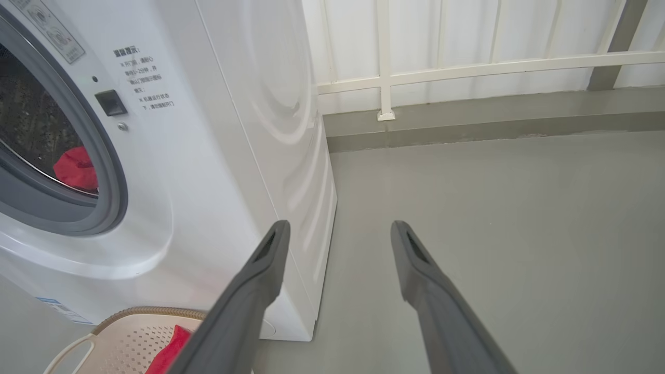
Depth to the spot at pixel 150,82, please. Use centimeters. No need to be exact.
19 cm
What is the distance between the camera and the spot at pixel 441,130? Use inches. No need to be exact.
37 in
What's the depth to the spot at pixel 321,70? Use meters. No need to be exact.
1.02 m
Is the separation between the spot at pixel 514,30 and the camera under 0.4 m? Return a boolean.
False
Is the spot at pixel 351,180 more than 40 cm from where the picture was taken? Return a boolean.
True
